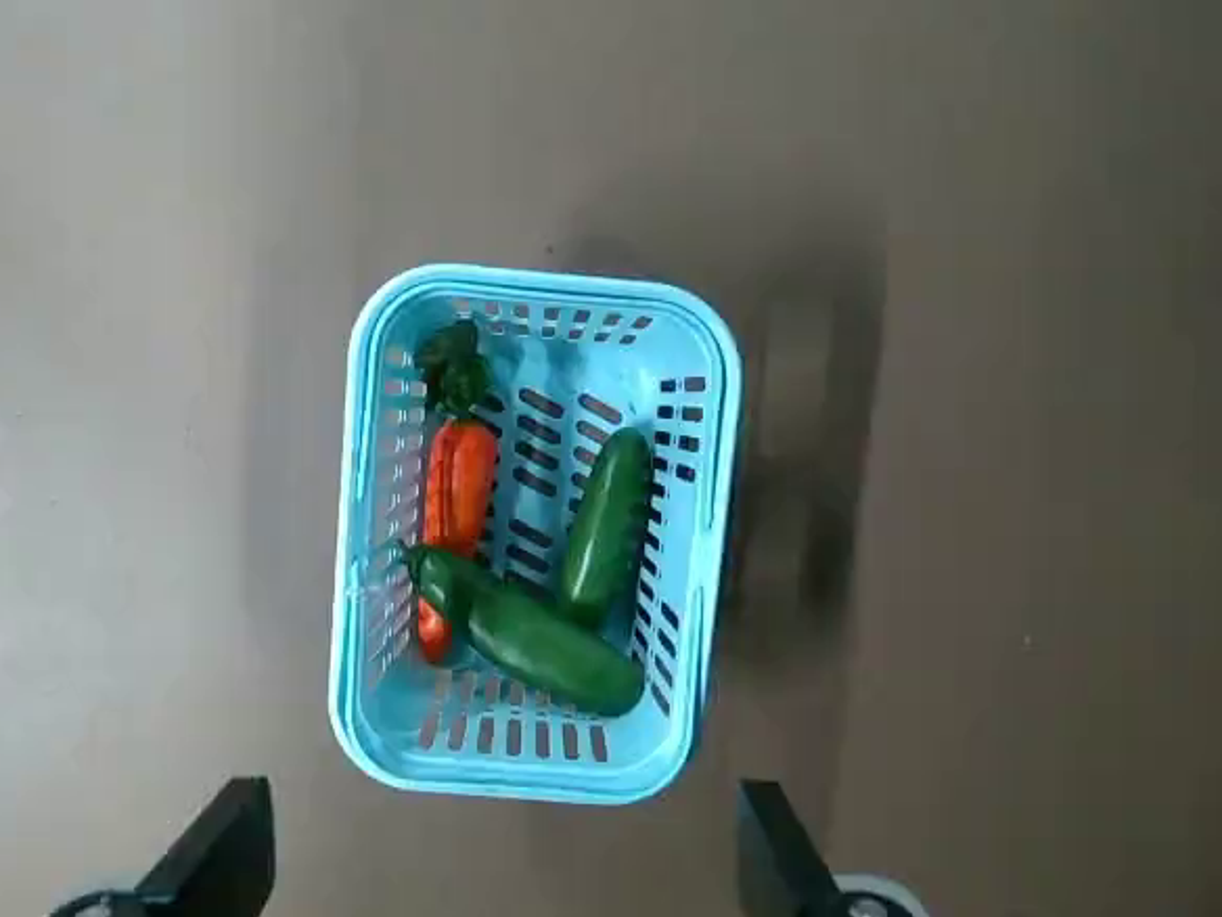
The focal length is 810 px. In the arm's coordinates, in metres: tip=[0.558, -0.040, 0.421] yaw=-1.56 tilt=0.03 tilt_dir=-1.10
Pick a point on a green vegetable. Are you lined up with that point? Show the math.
Green vegetable: pixel (549, 654)
Going straight down, the gripper lands at: (531, 522)
Error right in the picture ≈ 0.011 m
Error up in the picture ≈ -0.072 m
Picture right, in the arm's axes = (cos(yaw), sin(yaw)) = (cos(-1.56), sin(-1.56)) = (0.011, -1.000)
Picture up, in the arm's axes = (-sin(yaw), cos(yaw)) = (1.000, 0.011)
Move = error right × picture right + error up × picture up = 0.011 × (0.011, -1.000) + (-0.072) × (1.000, 0.011) = (-0.072, -0.012) m
New position = tip + move = (0.558, -0.040) + (-0.072, -0.012) = (0.486, -0.052) m
Length of the move = √((-0.072)² + (-0.012)²) = 0.073 m
Lined up (within 0.02 m)? 0.073 ≥ 0.02, so no
